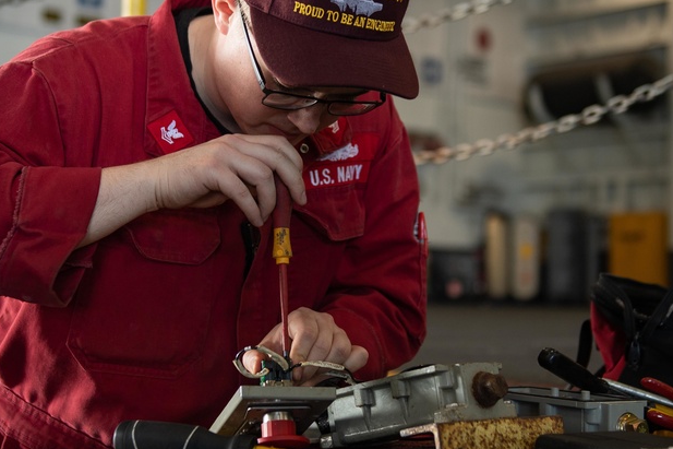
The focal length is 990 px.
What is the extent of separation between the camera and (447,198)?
470 inches

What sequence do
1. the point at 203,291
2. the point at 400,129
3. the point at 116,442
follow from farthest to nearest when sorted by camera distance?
the point at 400,129 > the point at 203,291 > the point at 116,442

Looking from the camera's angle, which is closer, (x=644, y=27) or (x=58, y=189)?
(x=58, y=189)

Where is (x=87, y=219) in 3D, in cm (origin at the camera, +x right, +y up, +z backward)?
(-29, 1, -118)

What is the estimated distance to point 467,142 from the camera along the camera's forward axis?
1222 centimetres

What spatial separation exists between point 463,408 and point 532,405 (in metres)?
0.22

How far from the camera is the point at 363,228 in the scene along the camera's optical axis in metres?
1.58

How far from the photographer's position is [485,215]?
12.2 m

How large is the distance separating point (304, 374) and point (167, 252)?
0.25 meters

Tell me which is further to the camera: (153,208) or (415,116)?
(415,116)

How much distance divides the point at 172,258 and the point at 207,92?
244mm

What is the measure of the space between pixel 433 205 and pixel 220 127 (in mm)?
10489

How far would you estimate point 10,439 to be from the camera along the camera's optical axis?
140cm

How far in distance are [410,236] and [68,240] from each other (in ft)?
2.04

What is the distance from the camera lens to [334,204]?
1515 millimetres

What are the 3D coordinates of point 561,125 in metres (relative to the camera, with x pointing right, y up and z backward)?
(0.62, 0.28, -2.74)

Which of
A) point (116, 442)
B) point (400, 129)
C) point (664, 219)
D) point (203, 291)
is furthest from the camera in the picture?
point (664, 219)

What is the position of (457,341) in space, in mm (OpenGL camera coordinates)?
(640, -616, -5249)

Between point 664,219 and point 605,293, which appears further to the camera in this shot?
point 664,219

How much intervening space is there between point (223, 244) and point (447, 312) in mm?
7759

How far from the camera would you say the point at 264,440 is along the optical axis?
1116 millimetres

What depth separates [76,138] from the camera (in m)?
1.33

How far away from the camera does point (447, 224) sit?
11.9 m
